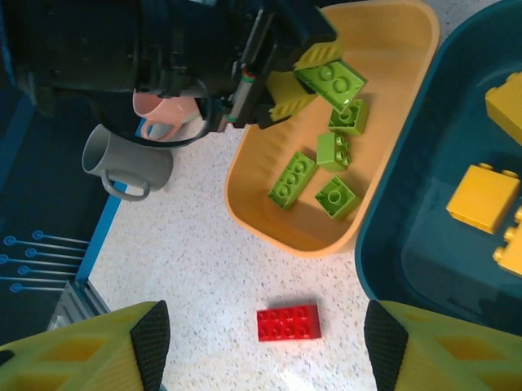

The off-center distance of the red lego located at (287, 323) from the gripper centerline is 0.9 inches to the right.
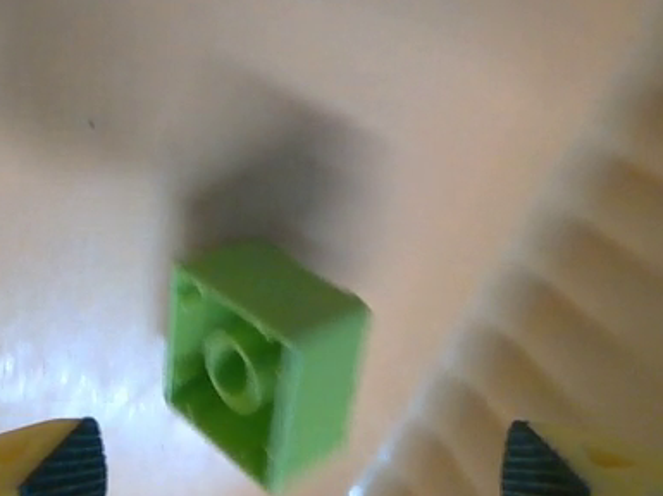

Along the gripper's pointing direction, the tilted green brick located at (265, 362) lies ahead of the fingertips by 0.9 inches.
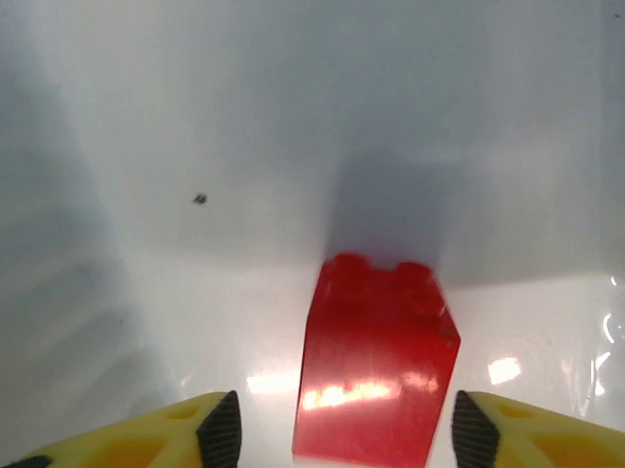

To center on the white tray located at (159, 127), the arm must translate left.
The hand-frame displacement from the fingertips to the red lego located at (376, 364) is 0.2 inches to the right, 0.6 inches up and 0.0 inches back.
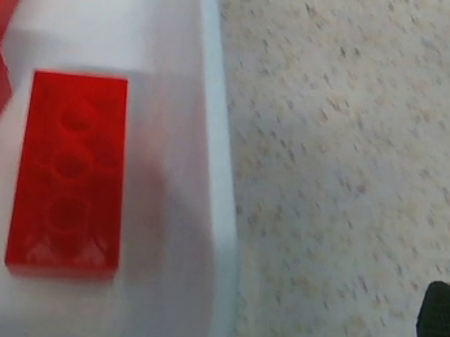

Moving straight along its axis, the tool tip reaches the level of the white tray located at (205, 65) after 2.1 inches.
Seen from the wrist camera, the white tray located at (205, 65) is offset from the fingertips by 0.3 inches to the right.
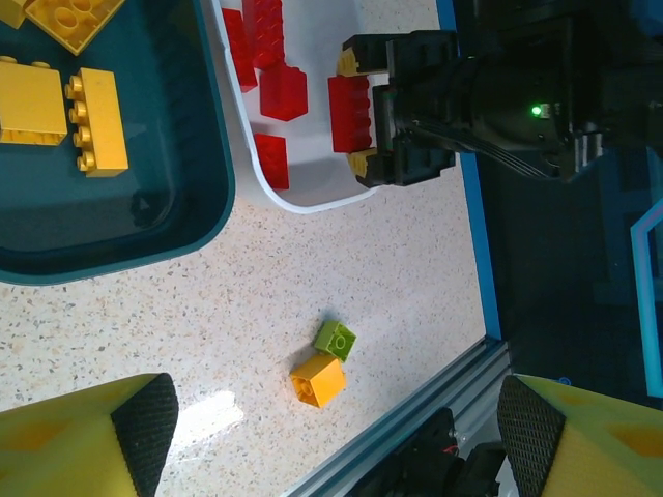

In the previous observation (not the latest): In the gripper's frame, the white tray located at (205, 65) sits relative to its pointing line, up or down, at 1.1 inches up.
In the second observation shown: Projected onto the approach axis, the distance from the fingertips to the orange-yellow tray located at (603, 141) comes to 2.3 inches.
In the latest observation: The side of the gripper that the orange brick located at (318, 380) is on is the left.
